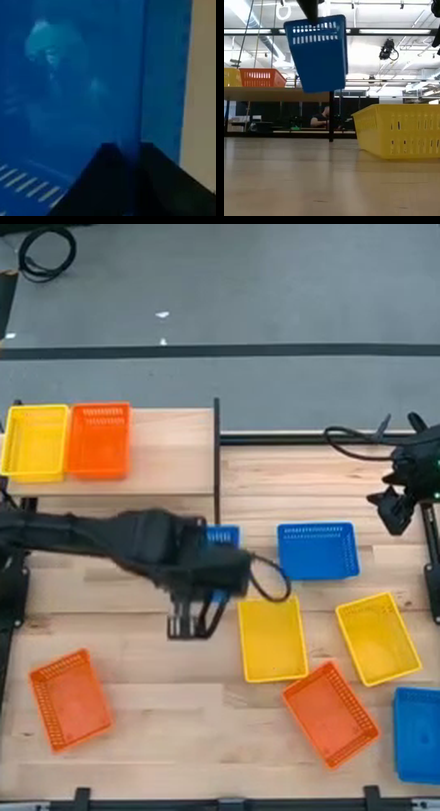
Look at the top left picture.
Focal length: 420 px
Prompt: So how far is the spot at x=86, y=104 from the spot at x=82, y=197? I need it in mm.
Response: 109mm

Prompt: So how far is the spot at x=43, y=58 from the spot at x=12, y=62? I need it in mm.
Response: 18mm

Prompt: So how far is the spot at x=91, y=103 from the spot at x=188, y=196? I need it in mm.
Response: 108mm

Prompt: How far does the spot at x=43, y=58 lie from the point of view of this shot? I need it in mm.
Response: 189mm

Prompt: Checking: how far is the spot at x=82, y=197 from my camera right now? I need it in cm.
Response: 7.5cm

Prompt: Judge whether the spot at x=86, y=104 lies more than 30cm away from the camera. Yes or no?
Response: no

